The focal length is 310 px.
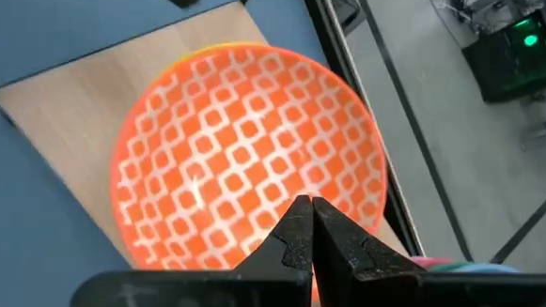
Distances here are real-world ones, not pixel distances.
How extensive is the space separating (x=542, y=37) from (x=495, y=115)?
54.6 centimetres

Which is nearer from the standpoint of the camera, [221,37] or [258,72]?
[258,72]

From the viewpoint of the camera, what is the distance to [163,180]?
5.56 inches

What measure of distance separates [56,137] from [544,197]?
9.589 ft

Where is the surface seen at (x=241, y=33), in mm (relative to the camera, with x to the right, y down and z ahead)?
(-28, -107, 272)

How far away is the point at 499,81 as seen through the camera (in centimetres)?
206.9

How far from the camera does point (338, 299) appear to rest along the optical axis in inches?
2.68

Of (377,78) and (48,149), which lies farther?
(377,78)

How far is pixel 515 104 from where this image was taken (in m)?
2.333

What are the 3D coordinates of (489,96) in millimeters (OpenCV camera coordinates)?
(1551, -412, 2132)

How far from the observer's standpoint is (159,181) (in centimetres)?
14.0

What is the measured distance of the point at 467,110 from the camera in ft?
6.589

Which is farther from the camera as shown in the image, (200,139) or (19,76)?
(19,76)

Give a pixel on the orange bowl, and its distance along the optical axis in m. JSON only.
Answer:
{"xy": [246, 156], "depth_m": 0.160}

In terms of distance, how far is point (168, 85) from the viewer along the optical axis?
0.459 ft

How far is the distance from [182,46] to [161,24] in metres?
0.072

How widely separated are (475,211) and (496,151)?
565mm

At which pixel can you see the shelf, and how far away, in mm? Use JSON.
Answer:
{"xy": [63, 128], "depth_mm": 190}

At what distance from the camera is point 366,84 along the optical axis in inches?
65.36
